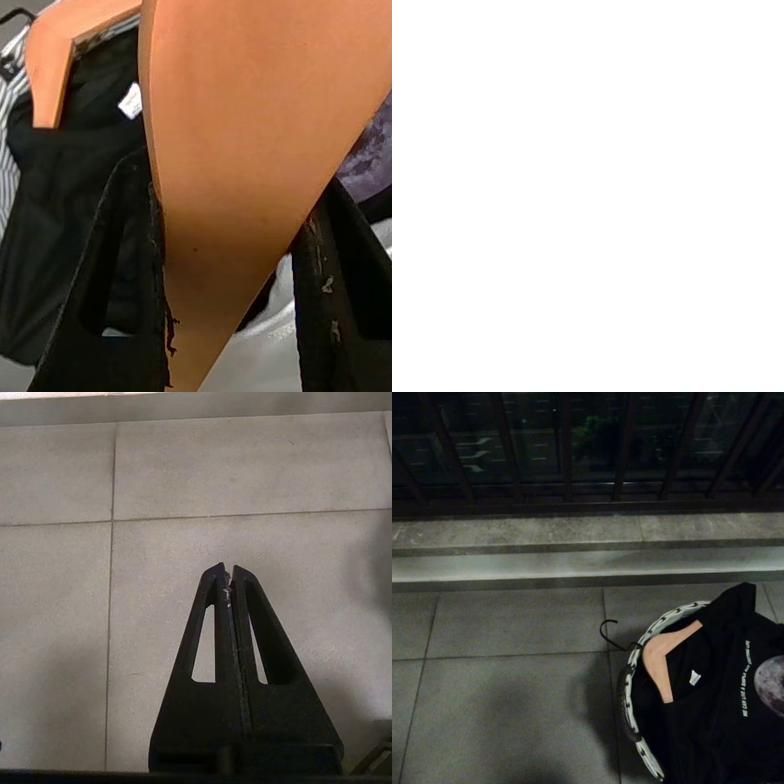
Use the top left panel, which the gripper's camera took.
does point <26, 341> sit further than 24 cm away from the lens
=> Yes.
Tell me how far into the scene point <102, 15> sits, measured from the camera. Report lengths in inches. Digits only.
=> 18.5
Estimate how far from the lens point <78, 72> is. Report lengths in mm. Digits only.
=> 474
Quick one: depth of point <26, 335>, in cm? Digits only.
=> 40.7
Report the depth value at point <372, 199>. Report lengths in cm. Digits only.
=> 36.8
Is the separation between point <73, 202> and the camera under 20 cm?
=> No.
